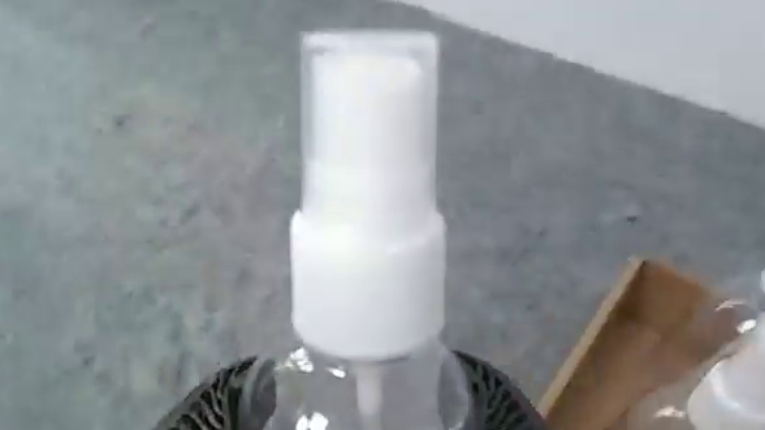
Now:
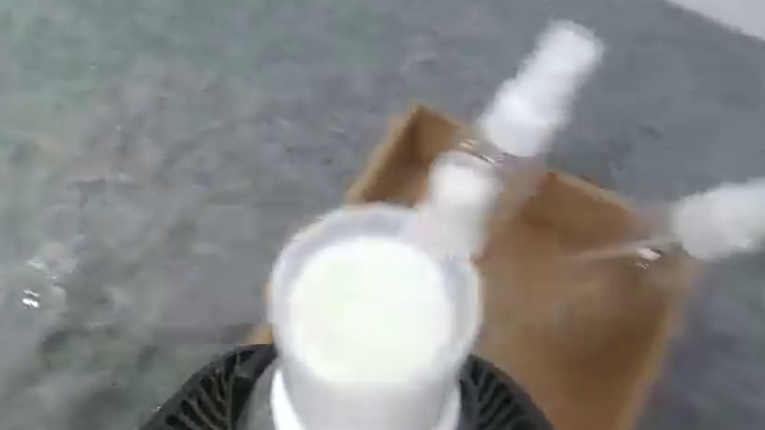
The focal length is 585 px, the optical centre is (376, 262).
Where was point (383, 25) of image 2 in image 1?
[580, 180]
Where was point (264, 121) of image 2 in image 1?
[463, 262]
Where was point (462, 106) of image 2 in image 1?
[667, 262]
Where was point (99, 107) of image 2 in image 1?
hidden
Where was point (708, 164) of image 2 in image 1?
out of view
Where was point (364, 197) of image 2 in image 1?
[578, 346]
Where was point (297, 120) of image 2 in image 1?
[494, 263]
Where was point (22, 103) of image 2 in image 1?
[248, 231]
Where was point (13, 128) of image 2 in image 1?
[238, 252]
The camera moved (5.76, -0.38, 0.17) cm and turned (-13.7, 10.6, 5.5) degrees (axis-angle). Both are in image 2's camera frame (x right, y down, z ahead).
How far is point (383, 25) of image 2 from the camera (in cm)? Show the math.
Same point in image 1: (580, 180)
Lens distortion: small
Without the rotation = (580, 180) rotated by (13.7, -10.6, -5.5) degrees = (458, 22)
Disparity in x = 458 - 383 = 75 px
Pixels from centre = 458 - 376 = 82 px
Depth = (focal length * move right - pixels from centre * move ahead) / disparity = (585 * 5.76 - 82 * 0.17) / 75 = (3369.6 - 13.94) / 75 = 3355.66 / 75 = 44.7 cm
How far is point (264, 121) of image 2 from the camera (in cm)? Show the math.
Same point in image 1: (463, 262)
Lens distortion: small
Without the rotation = (463, 262) rotated by (13.7, -10.6, -5.5) degrees = (347, 117)
Disparity in x = 347 - 264 = 83 px
Pixels from centre = 347 - 376 = -29 px
Depth = (focal length * move right - pixels from centre * move ahead) / disparity = (585 * 5.76 - (-29) * 0.17) / 83 = (3369.6 - (-4.93)) / 83 = 3374.53 / 83 = 40.7 cm
